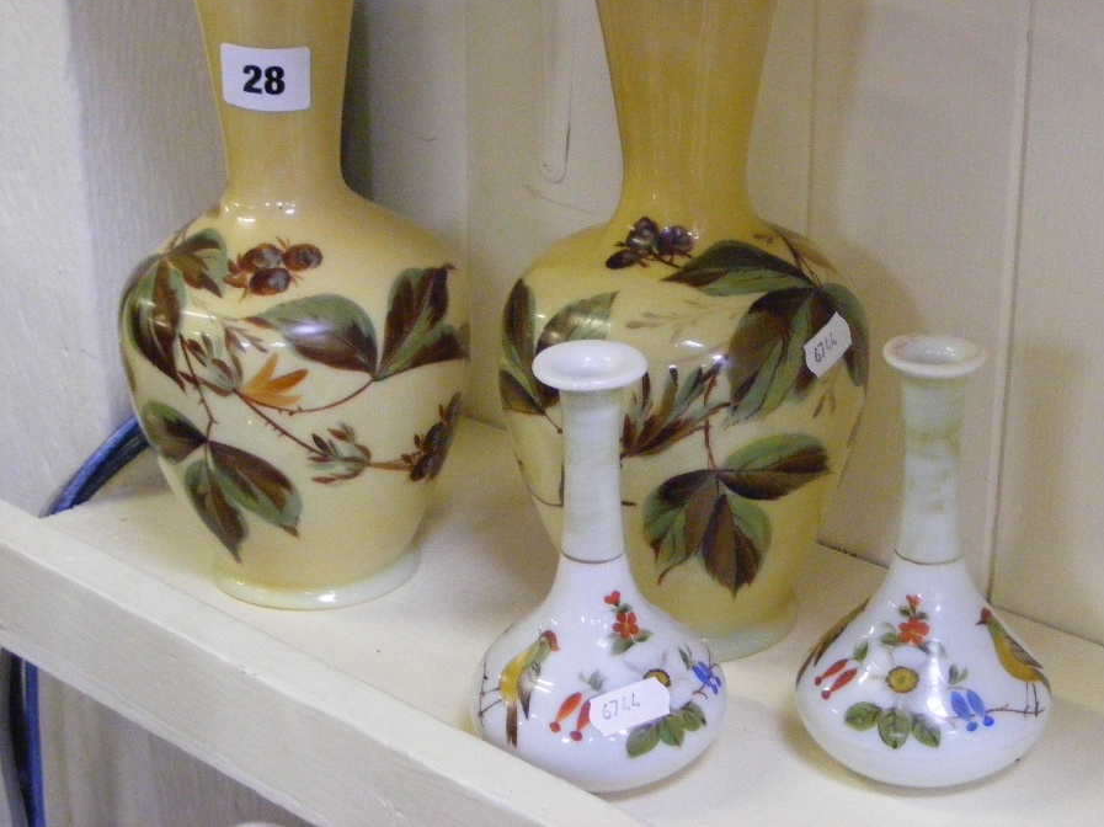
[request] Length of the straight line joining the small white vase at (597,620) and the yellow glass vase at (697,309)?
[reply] roughly 11.6 centimeters
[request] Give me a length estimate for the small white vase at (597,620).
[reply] roughly 15.3 centimeters
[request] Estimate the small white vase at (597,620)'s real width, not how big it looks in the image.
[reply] roughly 7.0 centimeters
